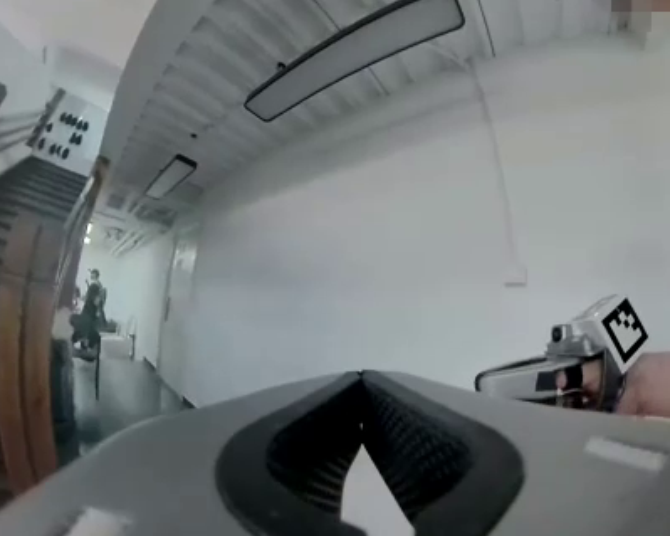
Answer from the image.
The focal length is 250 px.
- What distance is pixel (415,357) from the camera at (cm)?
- 107.2 cm
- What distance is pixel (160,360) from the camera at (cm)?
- 312.6 cm
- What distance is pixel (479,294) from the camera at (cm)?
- 94.5 cm
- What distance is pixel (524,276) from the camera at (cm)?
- 83.8 cm
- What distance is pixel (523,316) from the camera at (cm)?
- 81.6 cm
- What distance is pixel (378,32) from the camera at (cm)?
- 77.4 cm
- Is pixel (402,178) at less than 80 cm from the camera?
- no
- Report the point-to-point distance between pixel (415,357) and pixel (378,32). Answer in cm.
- 140.4 cm
